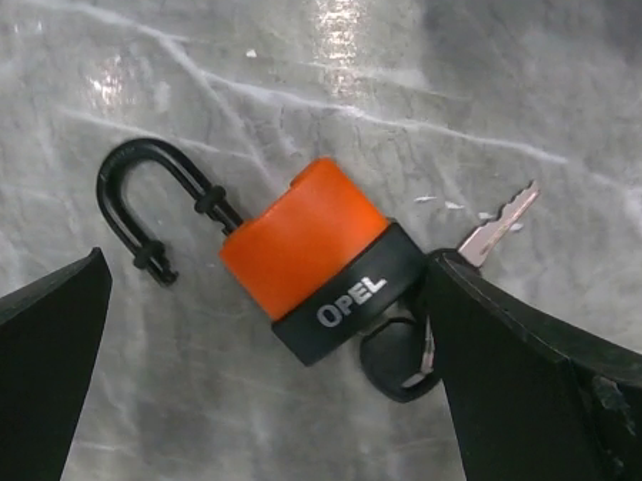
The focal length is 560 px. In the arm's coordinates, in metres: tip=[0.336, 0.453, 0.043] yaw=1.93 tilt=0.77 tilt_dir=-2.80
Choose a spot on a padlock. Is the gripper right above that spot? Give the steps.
Padlock: pixel (323, 263)
Spot straight below the gripper: (264, 271)
Error right in the image ≈ 0.016 m
Error up in the image ≈ 0.003 m
Image right, in the arm's axes = (cos(yaw), sin(yaw)) = (cos(1.93), sin(1.93)) = (-0.352, 0.936)
Image up, in the arm's axes = (-sin(yaw), cos(yaw)) = (-0.936, -0.352)
Move = error right × image right + error up × image up = 0.016 × (-0.352, 0.936) + 0.003 × (-0.936, -0.352) = (-0.008, 0.014) m
New position = tip + move = (0.336, 0.453) + (-0.008, 0.014) = (0.328, 0.467) m
Distance to move = √((-0.008)² + 0.014²) = 0.016 m
Lined up (within 0.02 m)? 0.016 < 0.02, so yes
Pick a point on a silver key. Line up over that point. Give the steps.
Silver key: pixel (481, 241)
Spot straight below the gripper: (264, 271)
Error right in the image ≈ 0.066 m
Error up in the image ≈ 0.004 m
Image right, in the arm's axes = (cos(yaw), sin(yaw)) = (cos(1.93), sin(1.93)) = (-0.352, 0.936)
Image up, in the arm's axes = (-sin(yaw), cos(yaw)) = (-0.936, -0.352)
Move = error right × image right + error up × image up = 0.066 × (-0.352, 0.936) + 0.004 × (-0.936, -0.352) = (-0.027, 0.060) m
New position = tip + move = (0.336, 0.453) + (-0.027, 0.060) = (0.309, 0.513) m
Distance to move = √((-0.027)² + 0.060²) = 0.066 m
Lined up before the move (within 0.02 m)? 0.066 ≥ 0.02, so no
